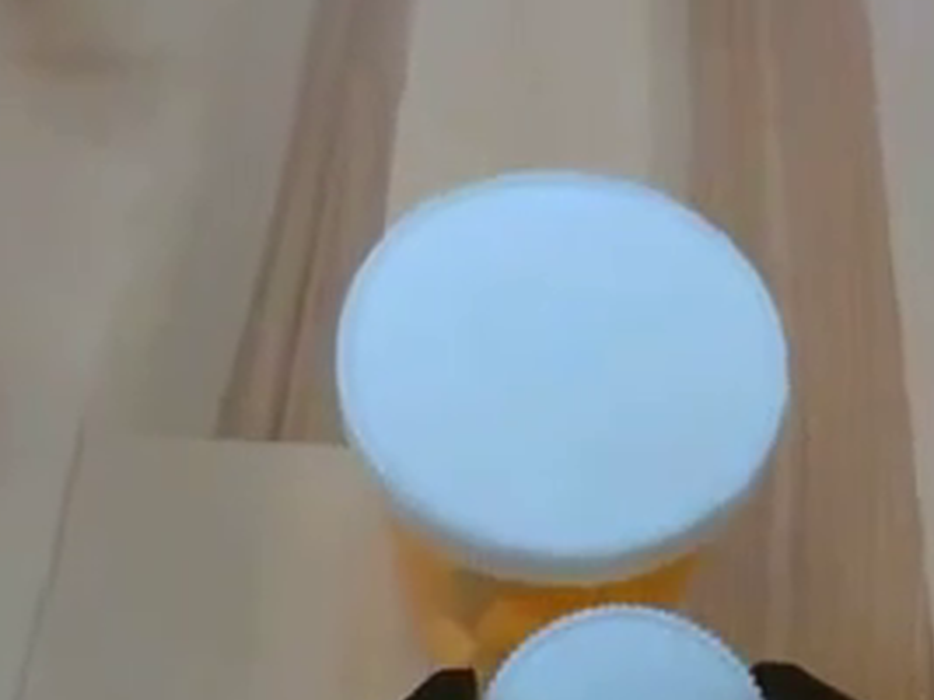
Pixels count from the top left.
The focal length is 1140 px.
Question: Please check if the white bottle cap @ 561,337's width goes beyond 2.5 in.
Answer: No.

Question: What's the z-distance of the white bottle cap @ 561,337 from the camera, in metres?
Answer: 0.111 m.

